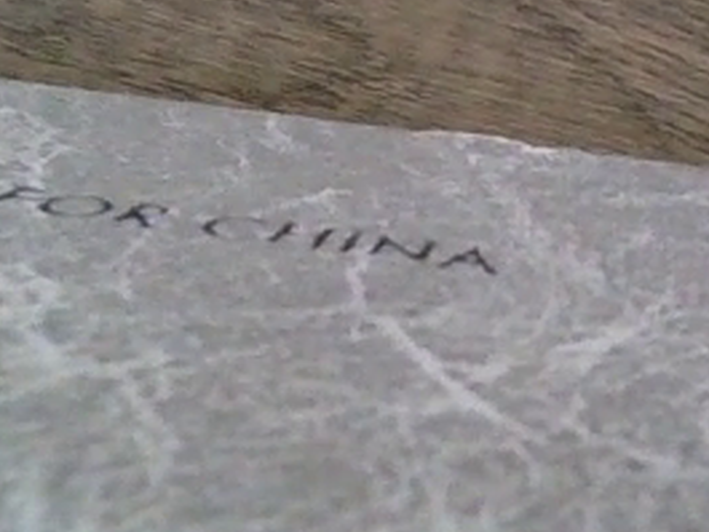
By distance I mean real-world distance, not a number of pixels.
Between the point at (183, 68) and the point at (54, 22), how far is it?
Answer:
A string stretched from the point at (54, 22) to the point at (183, 68) would measure 16mm.
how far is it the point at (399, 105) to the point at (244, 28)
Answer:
The segment joining the point at (399, 105) and the point at (244, 28) has a length of 20mm.
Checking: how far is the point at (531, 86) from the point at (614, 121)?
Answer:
The distance of the point at (531, 86) from the point at (614, 121) is about 10mm.
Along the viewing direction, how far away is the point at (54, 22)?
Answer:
The range from the camera to the point at (54, 22) is 126mm.
